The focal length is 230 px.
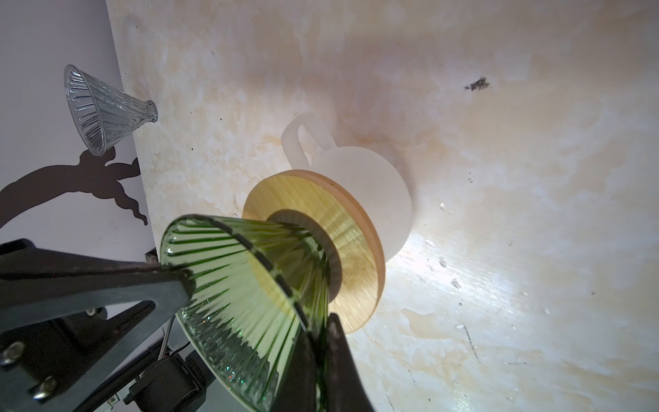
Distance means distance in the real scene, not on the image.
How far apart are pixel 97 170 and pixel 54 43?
0.208m

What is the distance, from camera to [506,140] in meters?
0.149

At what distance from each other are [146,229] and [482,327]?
0.688m

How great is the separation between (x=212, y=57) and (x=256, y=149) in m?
0.113

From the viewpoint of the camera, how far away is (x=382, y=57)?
17.5cm

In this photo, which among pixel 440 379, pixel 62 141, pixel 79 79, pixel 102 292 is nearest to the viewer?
pixel 102 292

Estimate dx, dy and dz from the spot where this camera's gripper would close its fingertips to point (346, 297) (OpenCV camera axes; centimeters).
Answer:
(1.5, 0.1, 3.1)

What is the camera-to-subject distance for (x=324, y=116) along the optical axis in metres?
0.214

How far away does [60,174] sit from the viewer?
1.397 feet

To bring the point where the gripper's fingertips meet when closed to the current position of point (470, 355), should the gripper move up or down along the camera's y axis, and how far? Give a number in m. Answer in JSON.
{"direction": "down", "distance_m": 0.080}

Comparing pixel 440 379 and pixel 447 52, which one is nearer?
pixel 447 52

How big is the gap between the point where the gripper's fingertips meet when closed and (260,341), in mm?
51

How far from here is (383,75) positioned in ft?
0.583

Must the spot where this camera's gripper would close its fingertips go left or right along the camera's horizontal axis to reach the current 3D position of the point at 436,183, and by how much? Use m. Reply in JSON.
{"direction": "right", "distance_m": 0.090}

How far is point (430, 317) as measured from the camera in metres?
0.211

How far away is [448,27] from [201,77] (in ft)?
0.901

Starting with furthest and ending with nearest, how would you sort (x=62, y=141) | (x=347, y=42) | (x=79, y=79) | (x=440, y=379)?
(x=62, y=141)
(x=79, y=79)
(x=440, y=379)
(x=347, y=42)

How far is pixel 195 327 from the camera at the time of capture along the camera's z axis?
0.125m

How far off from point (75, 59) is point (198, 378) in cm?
54.3

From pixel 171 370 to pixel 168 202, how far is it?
0.852 ft

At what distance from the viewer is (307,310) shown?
3.06 inches

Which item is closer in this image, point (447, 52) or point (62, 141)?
point (447, 52)

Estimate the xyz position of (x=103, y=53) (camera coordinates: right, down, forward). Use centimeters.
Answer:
(-39.6, -24.3, 42.1)

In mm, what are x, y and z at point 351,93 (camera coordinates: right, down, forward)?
(26, -80, 195)

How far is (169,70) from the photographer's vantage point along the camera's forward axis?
32.4 cm

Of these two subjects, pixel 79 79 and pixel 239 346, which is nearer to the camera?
pixel 239 346

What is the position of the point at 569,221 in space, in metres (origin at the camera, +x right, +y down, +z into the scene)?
(0.155, 0.015, 0.143)
